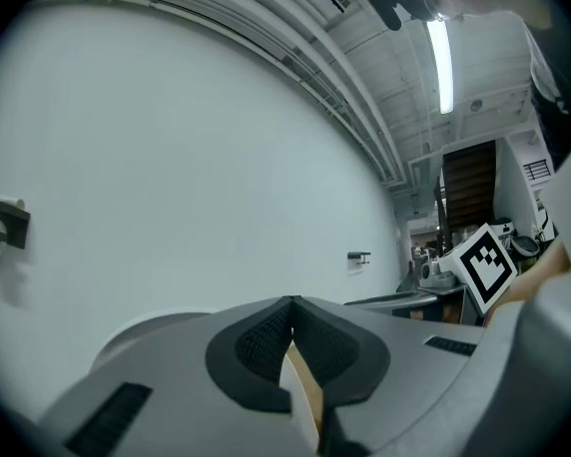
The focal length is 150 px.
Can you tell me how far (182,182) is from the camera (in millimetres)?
425

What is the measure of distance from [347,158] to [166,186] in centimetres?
169.0

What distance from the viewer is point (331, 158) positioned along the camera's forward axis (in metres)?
1.222

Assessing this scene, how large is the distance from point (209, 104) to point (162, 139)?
291 millimetres

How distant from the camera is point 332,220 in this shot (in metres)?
1.019

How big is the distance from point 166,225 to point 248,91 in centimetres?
85.1

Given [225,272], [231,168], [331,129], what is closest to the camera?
[225,272]

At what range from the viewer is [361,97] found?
4.097 ft

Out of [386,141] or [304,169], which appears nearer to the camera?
[304,169]

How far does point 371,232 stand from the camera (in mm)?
1604

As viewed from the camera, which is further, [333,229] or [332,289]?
[333,229]

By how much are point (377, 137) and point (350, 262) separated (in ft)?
5.356

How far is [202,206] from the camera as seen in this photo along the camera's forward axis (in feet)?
1.518

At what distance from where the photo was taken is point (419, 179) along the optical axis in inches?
99.32

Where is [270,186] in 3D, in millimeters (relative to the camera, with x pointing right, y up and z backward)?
(-72, 195, -679)

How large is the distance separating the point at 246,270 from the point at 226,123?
63.1cm

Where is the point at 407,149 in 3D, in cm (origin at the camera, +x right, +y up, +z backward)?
(217.6, 140.2, -204.4)

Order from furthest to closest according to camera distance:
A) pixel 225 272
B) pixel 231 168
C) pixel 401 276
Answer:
pixel 401 276 > pixel 231 168 > pixel 225 272

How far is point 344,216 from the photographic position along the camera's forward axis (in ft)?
3.819

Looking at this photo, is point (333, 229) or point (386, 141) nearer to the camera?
point (333, 229)

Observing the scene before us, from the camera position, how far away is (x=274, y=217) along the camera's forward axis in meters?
0.666

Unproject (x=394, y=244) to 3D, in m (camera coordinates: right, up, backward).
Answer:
(2.184, -0.347, -2.633)

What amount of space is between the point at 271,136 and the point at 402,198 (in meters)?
4.065
